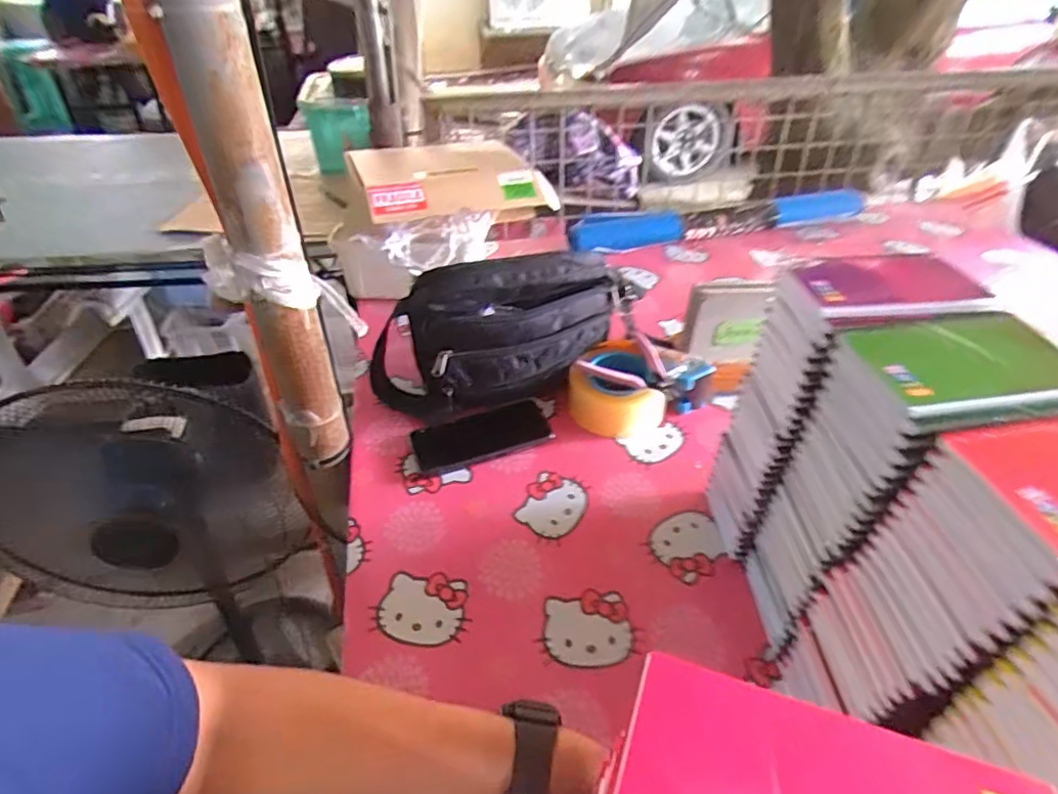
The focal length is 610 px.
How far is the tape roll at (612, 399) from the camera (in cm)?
77.1
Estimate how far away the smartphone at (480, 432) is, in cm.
72.9
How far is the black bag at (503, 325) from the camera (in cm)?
75.3
